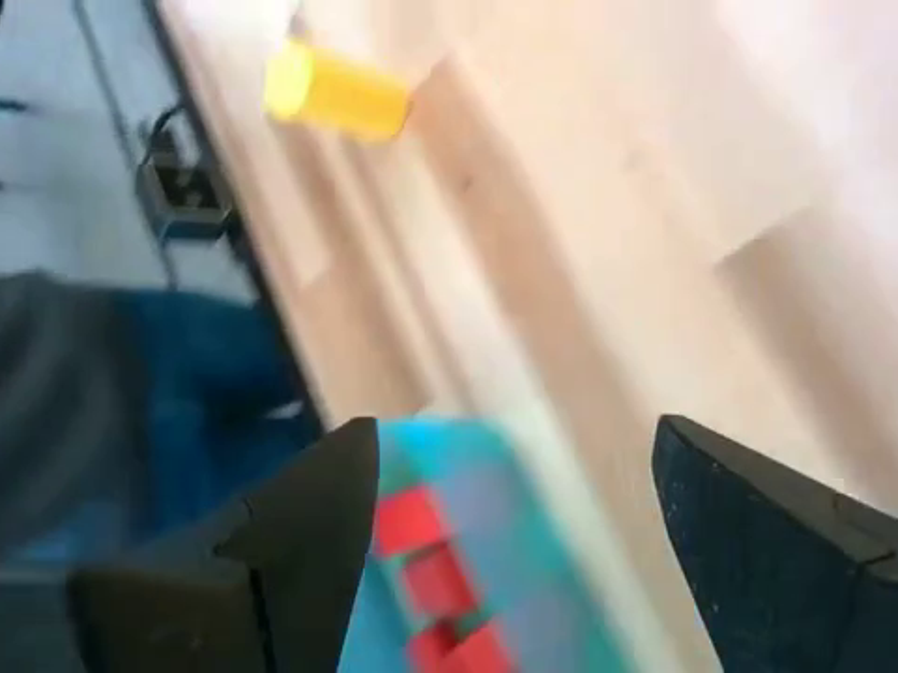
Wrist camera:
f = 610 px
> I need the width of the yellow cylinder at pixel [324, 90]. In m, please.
Looks like 0.029 meters.
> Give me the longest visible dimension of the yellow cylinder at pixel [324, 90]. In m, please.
I'd say 0.068 meters.
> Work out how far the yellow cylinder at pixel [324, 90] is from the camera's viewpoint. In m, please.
0.265 meters or so.
